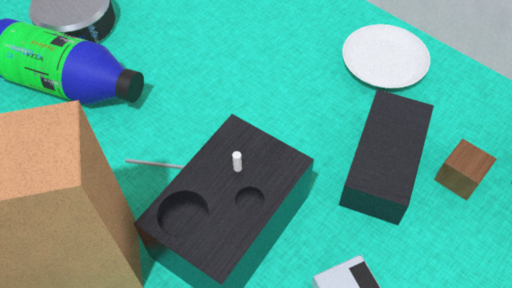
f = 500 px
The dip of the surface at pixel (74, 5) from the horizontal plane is 0 degrees.
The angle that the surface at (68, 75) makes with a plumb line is 41 degrees.
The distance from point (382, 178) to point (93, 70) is 27.2 centimetres.
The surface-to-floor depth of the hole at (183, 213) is 1.2 centimetres.
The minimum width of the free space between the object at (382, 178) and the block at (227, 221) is 2.7 centimetres.
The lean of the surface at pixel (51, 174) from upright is 90 degrees.
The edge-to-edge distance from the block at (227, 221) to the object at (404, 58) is 13.4 centimetres.
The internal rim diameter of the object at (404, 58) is 8.6 centimetres.
